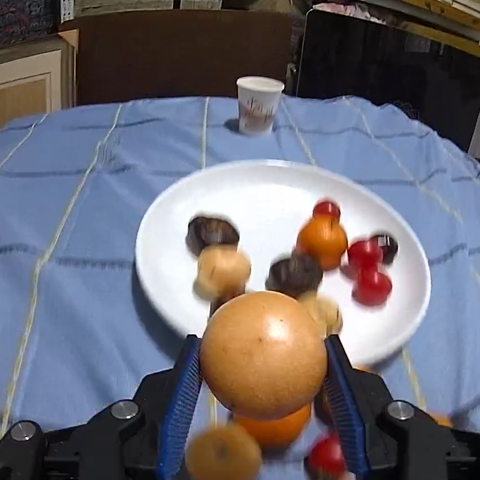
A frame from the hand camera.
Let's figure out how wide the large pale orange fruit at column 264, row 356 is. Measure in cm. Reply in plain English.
The real width of the large pale orange fruit at column 264, row 356 is roughly 4.1 cm.
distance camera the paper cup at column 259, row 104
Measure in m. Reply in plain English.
Measured from the camera, the paper cup at column 259, row 104 is 0.486 m away.
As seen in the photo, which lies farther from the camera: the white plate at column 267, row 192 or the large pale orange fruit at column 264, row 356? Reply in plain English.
Between the large pale orange fruit at column 264, row 356 and the white plate at column 267, row 192, the one that lies farther from the camera is the white plate.
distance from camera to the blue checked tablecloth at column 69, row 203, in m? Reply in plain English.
The distance between the lens and the blue checked tablecloth at column 69, row 203 is 0.352 m.
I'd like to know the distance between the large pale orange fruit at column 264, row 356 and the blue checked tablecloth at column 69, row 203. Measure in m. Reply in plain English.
Taking depth into account, the large pale orange fruit at column 264, row 356 and the blue checked tablecloth at column 69, row 203 are 0.347 m apart.
